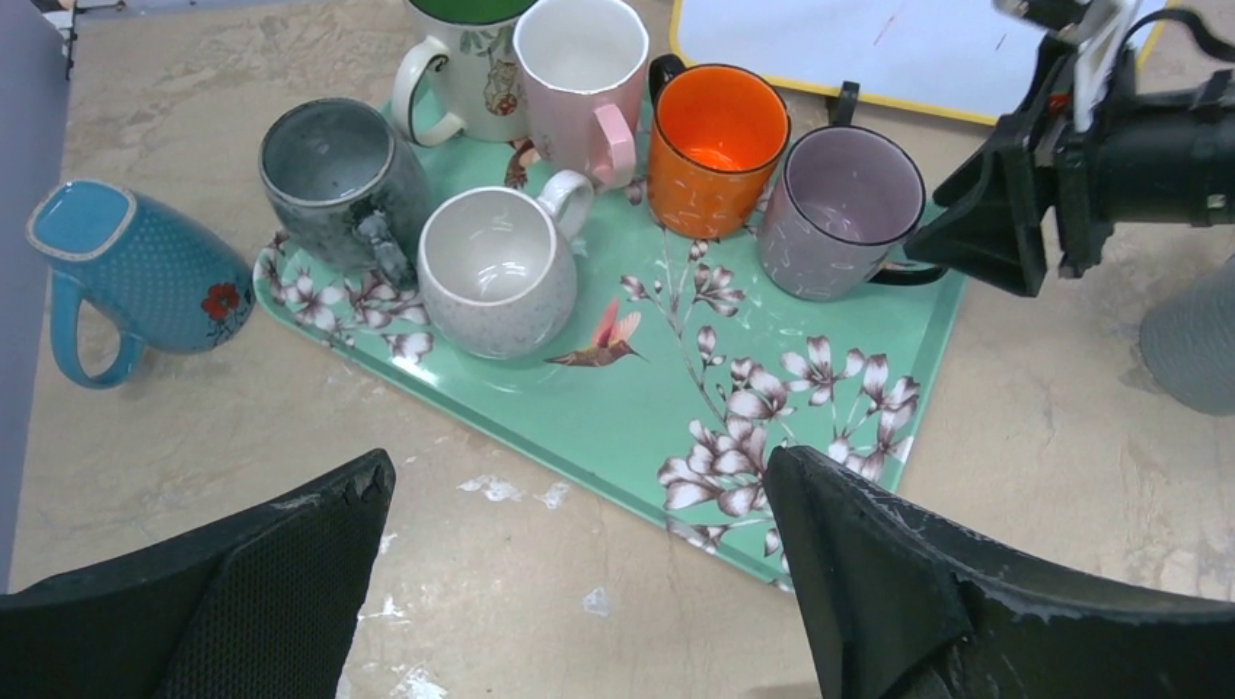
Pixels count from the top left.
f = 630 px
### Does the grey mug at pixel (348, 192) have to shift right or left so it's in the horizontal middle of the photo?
Right

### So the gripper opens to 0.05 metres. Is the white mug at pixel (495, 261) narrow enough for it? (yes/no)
No

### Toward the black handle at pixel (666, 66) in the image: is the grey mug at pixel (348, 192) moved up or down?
Up

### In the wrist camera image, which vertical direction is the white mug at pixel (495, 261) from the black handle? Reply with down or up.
Down

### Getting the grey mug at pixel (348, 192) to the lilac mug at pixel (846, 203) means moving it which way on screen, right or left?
Right

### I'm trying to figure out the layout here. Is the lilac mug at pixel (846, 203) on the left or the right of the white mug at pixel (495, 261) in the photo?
Right

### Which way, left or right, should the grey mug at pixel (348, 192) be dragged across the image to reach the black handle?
Right

